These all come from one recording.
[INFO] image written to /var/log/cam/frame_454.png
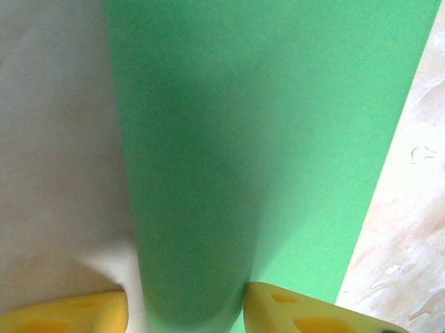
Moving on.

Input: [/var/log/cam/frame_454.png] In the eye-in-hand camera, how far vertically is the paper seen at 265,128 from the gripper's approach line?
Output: Moving 0.049 m up aligns it.
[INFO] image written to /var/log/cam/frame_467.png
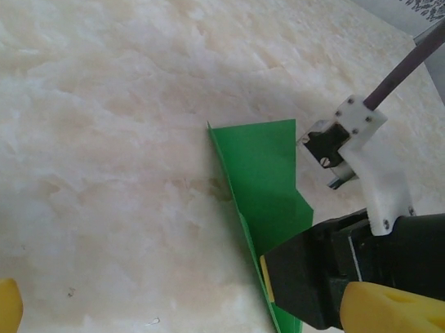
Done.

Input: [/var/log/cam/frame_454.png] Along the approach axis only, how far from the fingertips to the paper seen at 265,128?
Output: I'd say 0.005 m.
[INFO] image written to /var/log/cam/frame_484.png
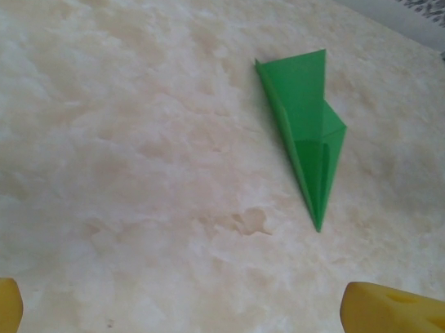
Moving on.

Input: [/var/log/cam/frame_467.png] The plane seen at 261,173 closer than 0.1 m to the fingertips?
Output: No
